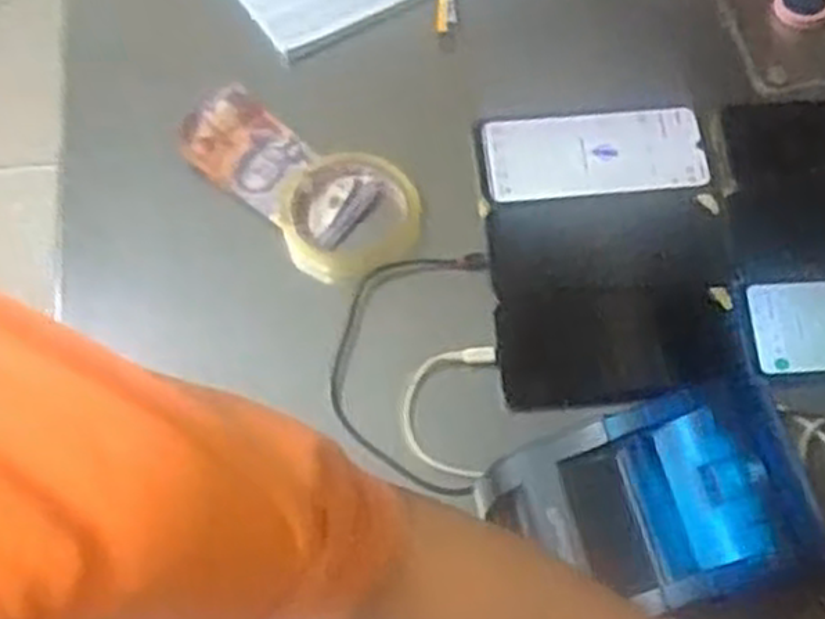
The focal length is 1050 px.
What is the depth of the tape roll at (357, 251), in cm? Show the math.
Edge pixels: (276, 221), (422, 221)
Physical size parallel to the image plane ≈ 10.2 cm
Size in pixels = 422 − 276 = 146 px
Depth = focal length × physical size ÷ size in pixels = 1050 × 10.2 ÷ 146 = 73.4 cm
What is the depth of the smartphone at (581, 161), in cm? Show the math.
Edge pixels: (482, 162), (701, 144)
Physical size parallel to the image plane ≈ 16.2 cm
Size in pixels = √((701 − 482)² + (162 − 144)²) = 220 px
Depth = focal length × physical size ÷ size in pixels = 1050 × 16.2 ÷ 220 = 77.3 cm
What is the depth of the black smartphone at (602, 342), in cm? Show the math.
Edge pixels: (496, 359), (738, 337)
Physical size parallel to the image plane ≈ 16.2 cm
Size in pixels = √((738 − 496)² + (359 − 337)²) = 243 px
Depth = focal length × physical size ÷ size in pixels = 1050 × 16.2 ÷ 243 = 70.0 cm
